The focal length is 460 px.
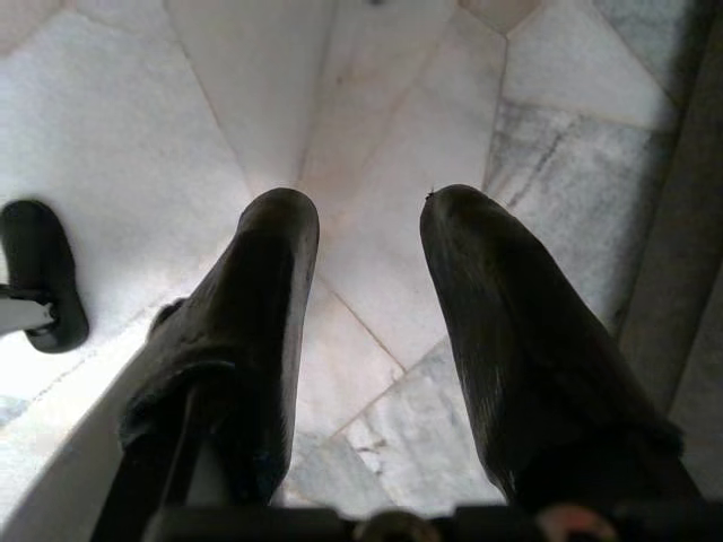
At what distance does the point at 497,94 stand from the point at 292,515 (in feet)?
2.117

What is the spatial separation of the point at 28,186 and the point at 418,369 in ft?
1.844

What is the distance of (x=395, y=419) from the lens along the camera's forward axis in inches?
26.40

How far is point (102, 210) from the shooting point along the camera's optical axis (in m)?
0.570

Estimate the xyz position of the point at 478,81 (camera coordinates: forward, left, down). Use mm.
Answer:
(609, -161, -242)

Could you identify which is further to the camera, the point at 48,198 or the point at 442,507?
the point at 442,507

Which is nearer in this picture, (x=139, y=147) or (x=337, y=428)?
(x=139, y=147)

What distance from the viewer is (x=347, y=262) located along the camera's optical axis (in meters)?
0.617

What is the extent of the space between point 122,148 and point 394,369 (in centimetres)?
46.4

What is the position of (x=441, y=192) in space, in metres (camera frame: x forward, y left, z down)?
(0.097, -0.018, -0.015)

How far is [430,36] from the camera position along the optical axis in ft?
1.957

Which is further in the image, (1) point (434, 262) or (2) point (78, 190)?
(2) point (78, 190)

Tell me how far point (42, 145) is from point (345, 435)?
553 millimetres

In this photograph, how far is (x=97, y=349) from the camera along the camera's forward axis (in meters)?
0.590

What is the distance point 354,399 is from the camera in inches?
25.81

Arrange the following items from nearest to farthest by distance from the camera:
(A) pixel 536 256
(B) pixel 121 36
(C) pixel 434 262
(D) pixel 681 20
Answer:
(A) pixel 536 256 → (C) pixel 434 262 → (B) pixel 121 36 → (D) pixel 681 20

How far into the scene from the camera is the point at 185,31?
0.556m

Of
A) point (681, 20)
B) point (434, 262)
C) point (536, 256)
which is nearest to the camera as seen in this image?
point (536, 256)

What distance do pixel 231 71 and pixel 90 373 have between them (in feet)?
1.412

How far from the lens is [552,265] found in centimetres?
7.2

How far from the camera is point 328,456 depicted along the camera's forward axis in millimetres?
669

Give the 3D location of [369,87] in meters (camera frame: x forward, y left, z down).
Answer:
(0.593, -0.015, -0.228)

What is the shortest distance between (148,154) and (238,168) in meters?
0.112
